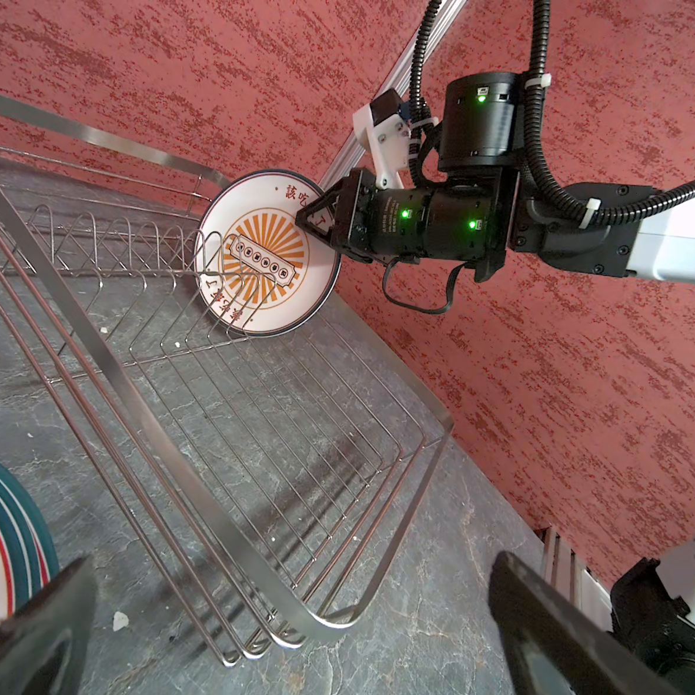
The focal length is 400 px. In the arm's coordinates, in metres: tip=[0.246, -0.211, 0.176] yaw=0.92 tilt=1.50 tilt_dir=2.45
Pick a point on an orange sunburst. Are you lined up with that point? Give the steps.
Orange sunburst: pixel (257, 269)
Spot straight below the gripper: below the picture
Offset right in the picture: about 0.011 m
Offset up in the picture: about 0.389 m
Picture right, in the arm's axes = (cos(yaw), sin(yaw)) = (cos(0.92), sin(0.92)) = (0.606, 0.796)
Picture up, in the arm's axes = (-sin(yaw), cos(yaw)) = (-0.796, 0.606)
Move = offset right * picture right + offset up * picture up = 0.011 * (0.606, 0.796) + 0.389 * (-0.796, 0.606) = (-0.303, 0.244) m
Target = tip + move = (0.246, -0.211) + (-0.303, 0.244) = (-0.057, 0.033) m
Distance to move = sqrt((-0.303)^2 + 0.244^2) = 0.389 m
Lined up (within 0.02 m)? 0.389 >= 0.02, so no
